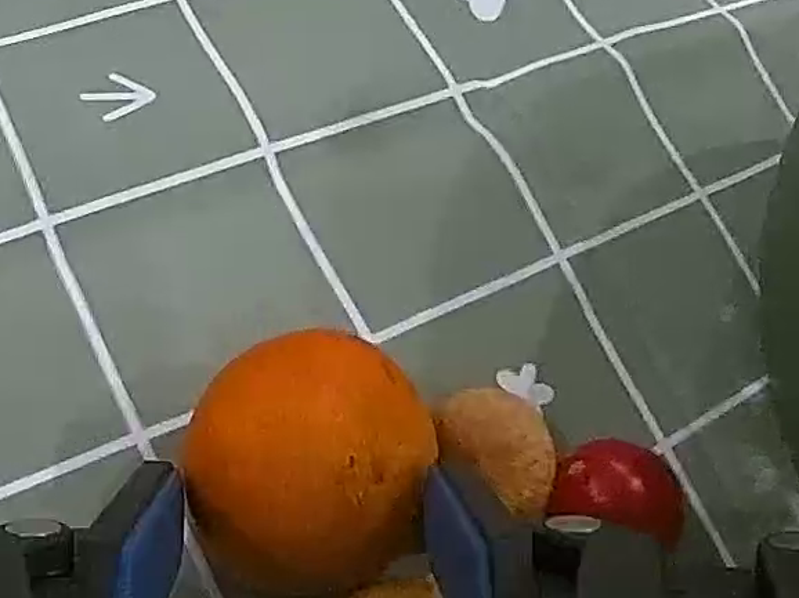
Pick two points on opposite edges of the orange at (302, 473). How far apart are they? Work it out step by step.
Physical size: about 4.1 cm
Edge pixels: (269, 591), (342, 334)
Apparent size = sqrt((342 - 269)^2 + (591 - 334)^2) = 267 px
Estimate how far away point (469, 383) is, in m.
0.204
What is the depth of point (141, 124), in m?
0.215
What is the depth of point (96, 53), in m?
0.221
